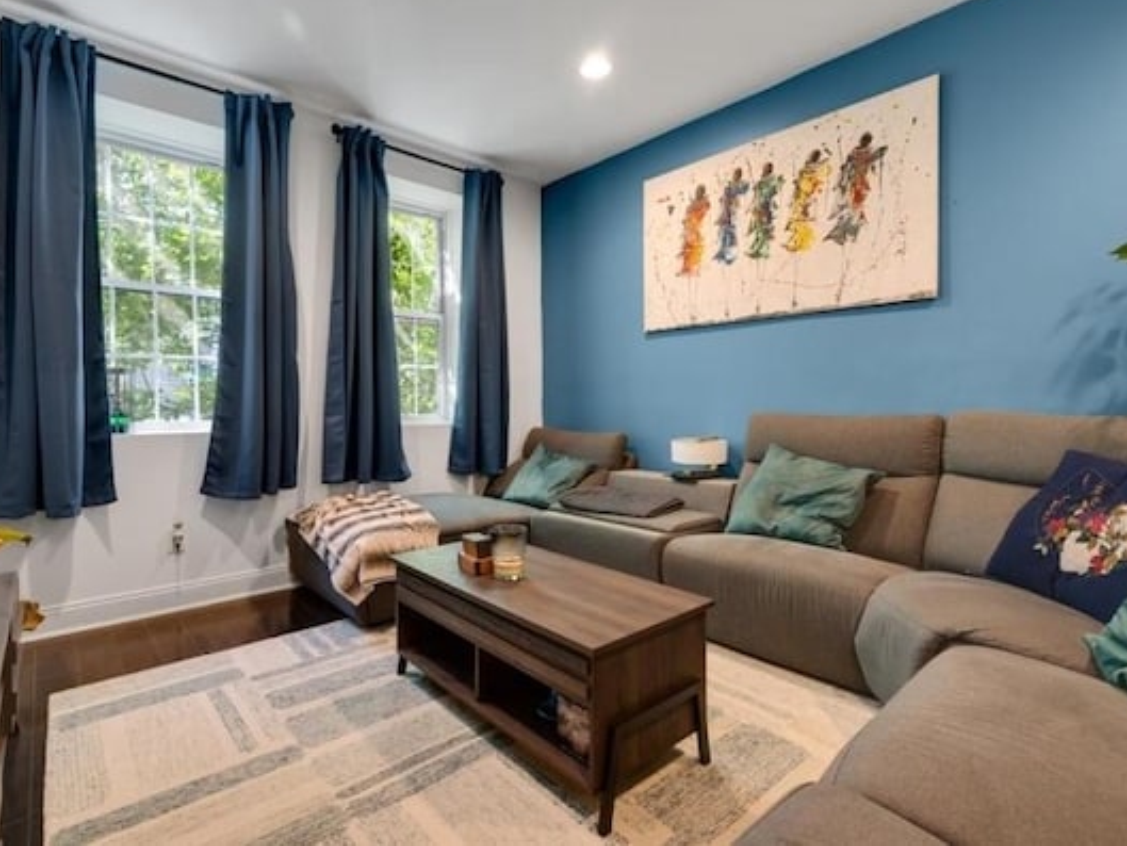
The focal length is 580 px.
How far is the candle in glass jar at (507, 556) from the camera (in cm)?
195.1
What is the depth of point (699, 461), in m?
3.266
